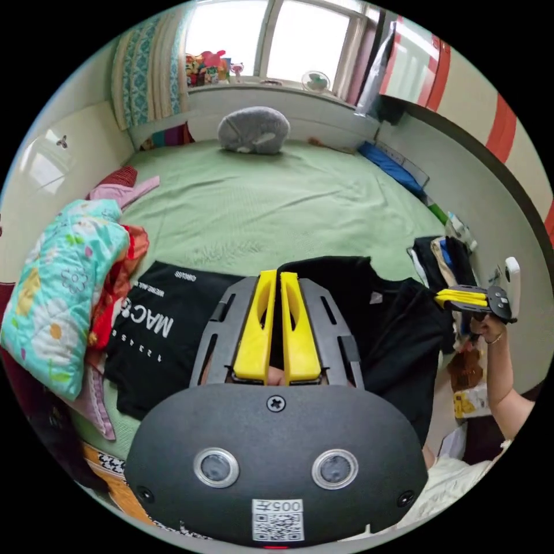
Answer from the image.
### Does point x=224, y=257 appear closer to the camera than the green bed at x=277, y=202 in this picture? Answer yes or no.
yes

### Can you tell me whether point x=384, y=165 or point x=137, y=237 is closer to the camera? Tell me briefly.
Closer: point x=137, y=237

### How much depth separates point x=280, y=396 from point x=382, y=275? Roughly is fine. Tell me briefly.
16 in.

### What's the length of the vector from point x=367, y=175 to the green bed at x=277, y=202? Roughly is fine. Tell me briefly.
Close to 32 in.

